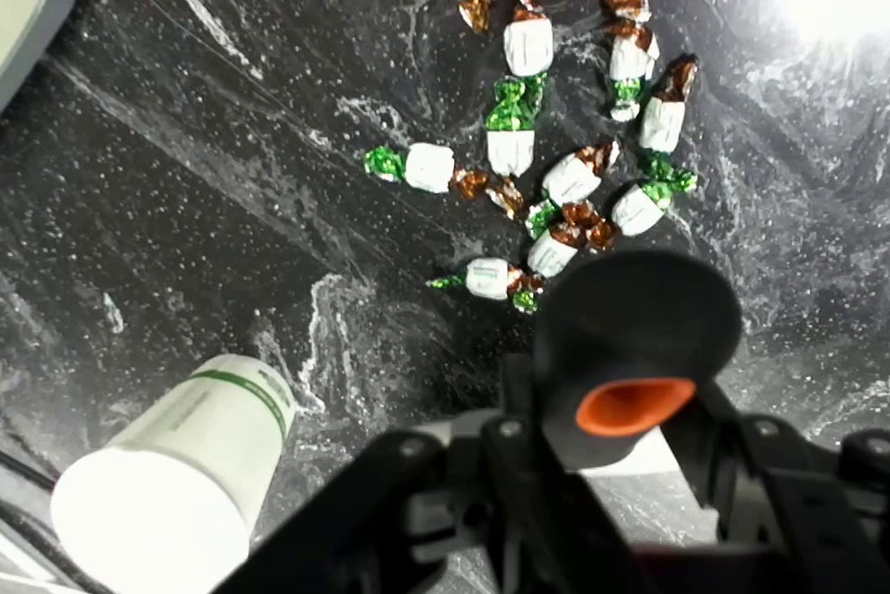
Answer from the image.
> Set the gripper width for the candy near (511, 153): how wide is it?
2.2 cm
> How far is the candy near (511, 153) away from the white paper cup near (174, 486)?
20.6 cm
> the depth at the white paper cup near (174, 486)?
28.0 cm
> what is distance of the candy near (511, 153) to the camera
30.0 cm
